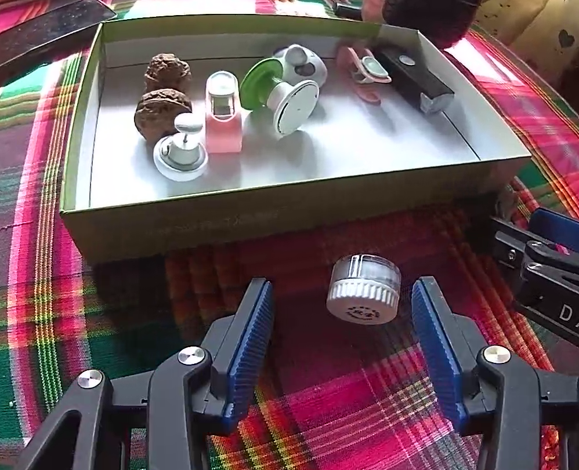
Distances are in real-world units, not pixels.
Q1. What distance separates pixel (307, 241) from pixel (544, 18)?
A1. around 850 millimeters

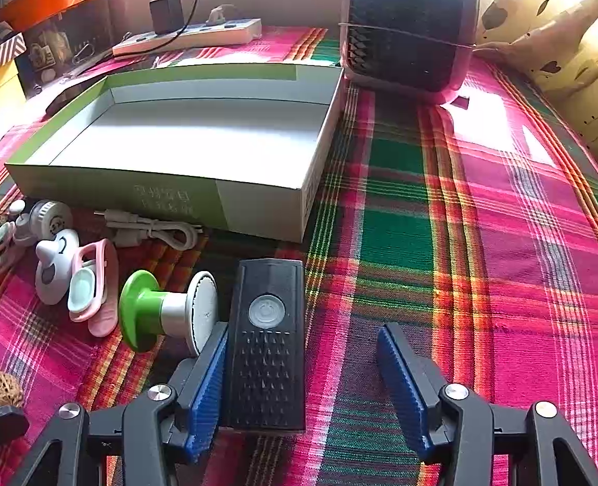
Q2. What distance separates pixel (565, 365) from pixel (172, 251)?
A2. around 207 millimeters

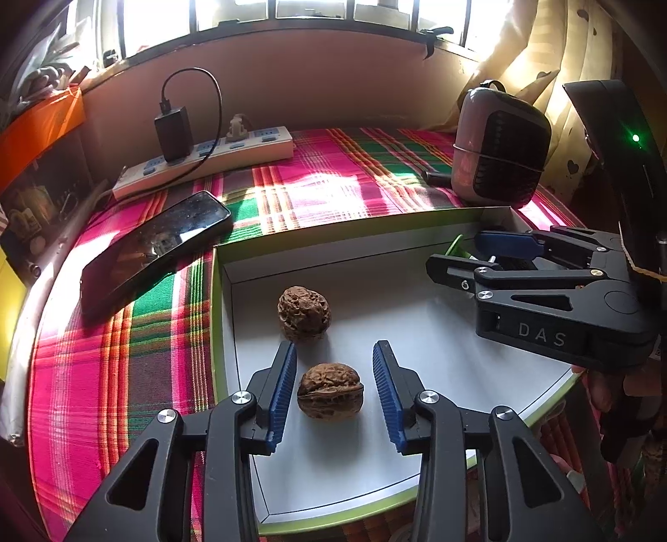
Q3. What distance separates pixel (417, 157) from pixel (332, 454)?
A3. around 364 millimeters

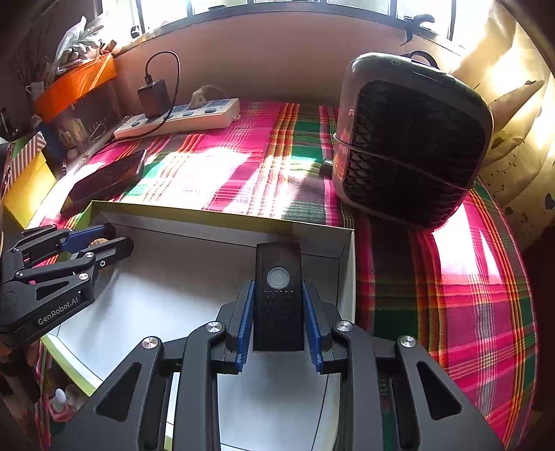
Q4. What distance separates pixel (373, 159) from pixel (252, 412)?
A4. around 179 millimeters

